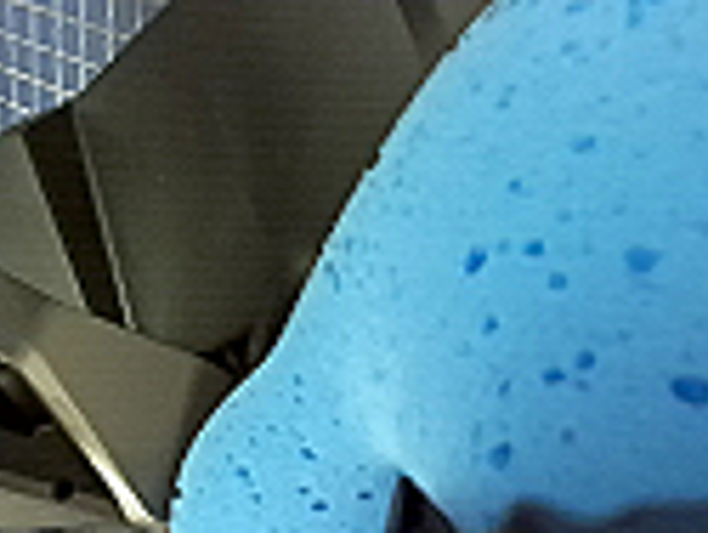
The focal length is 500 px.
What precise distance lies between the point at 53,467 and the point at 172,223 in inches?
7.82

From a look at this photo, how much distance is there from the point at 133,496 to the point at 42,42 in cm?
73.6

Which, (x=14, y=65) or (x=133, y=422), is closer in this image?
(x=133, y=422)

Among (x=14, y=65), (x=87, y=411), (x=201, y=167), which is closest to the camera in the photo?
(x=87, y=411)

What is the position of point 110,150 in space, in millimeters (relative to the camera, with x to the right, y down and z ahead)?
(-188, -90, 390)

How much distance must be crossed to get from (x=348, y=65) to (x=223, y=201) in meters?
0.140

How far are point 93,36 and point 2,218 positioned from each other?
14.30 inches

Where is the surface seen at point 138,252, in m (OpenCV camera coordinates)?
(-0.165, -0.011, 0.386)

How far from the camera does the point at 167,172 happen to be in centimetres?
35.8

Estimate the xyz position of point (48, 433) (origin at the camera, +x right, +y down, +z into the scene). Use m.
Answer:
(-0.123, 0.068, 0.203)

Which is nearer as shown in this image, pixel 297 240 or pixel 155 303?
pixel 297 240

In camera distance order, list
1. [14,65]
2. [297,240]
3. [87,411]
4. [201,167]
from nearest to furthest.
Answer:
[87,411]
[297,240]
[201,167]
[14,65]

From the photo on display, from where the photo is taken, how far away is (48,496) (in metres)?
0.194

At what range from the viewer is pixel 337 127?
0.801 feet

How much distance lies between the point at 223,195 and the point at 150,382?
0.489 feet

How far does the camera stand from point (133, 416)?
21.2 centimetres

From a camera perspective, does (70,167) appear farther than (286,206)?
Yes

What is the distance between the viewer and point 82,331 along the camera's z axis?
8.43 inches

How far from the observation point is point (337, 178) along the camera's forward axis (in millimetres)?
250

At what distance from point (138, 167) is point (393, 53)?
23.5 cm

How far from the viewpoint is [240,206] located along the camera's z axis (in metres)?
0.328

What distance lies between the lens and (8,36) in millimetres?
734

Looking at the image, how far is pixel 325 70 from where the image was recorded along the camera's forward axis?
0.242 meters
